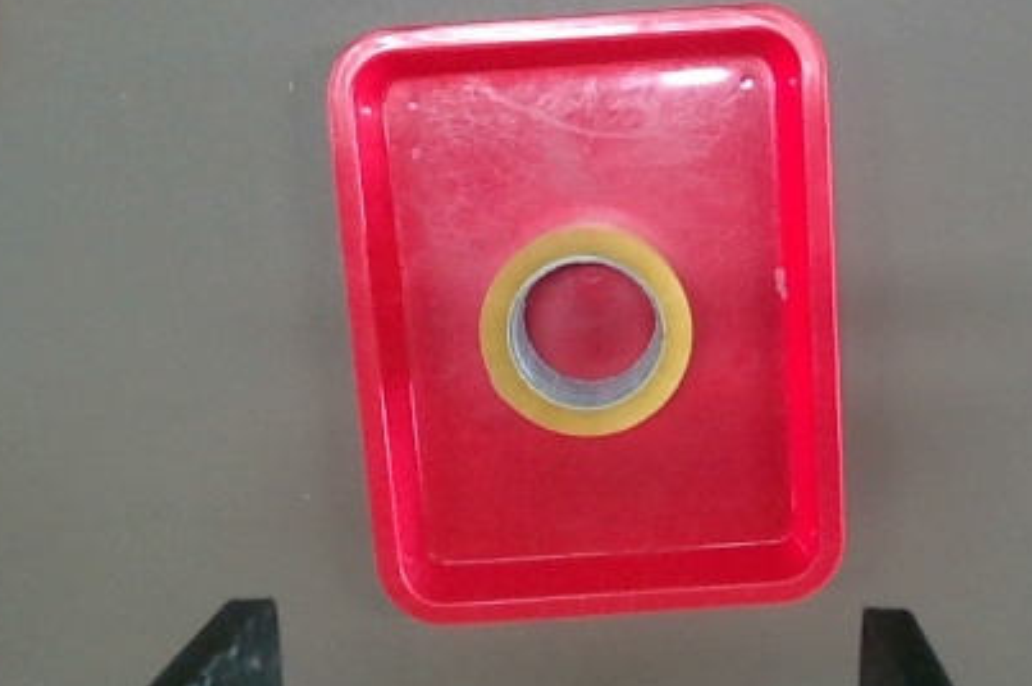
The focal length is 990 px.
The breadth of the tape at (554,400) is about 11.5 cm.
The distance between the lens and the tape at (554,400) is 53.9 cm.
